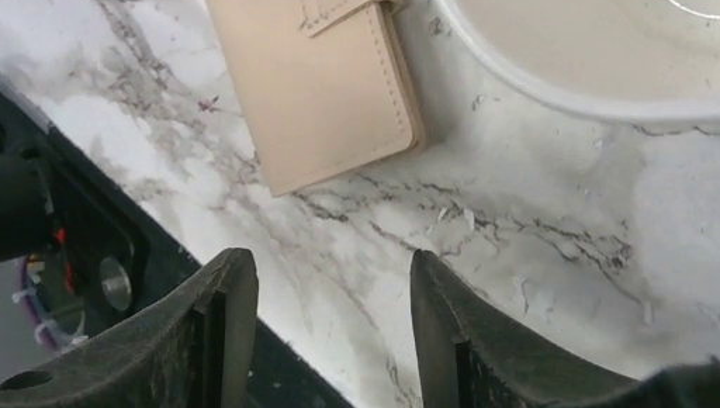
depth of the spot at pixel x=207, y=335 - 104 mm
camera range to the spot at pixel x=618, y=110 - 74 mm
spatial distance the spot at pixel x=322, y=137 to the spot at pixel x=187, y=199 - 111 mm
farthest of the spot at pixel x=322, y=137 and the spot at pixel x=187, y=199 - the spot at pixel x=187, y=199
